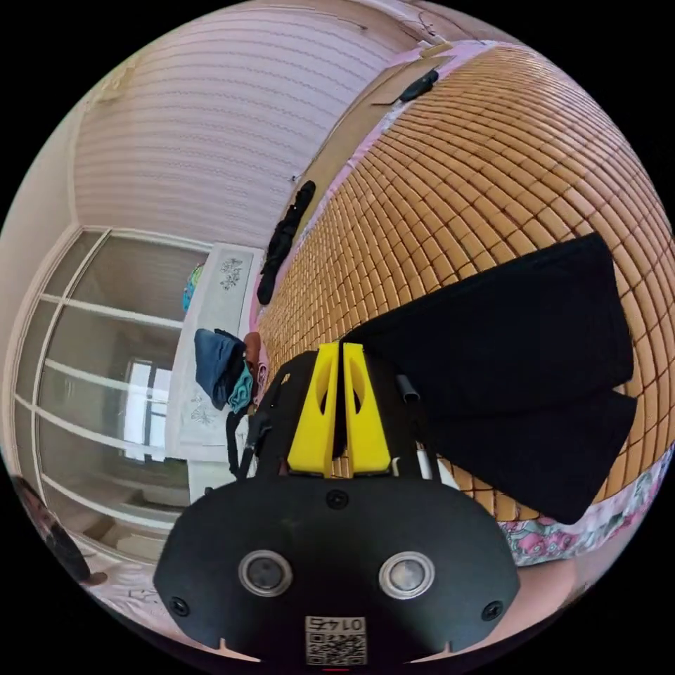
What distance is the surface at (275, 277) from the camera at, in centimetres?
About 115.3 centimetres.
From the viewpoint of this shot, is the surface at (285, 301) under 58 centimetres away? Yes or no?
No.
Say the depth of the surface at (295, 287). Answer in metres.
About 0.779 metres.
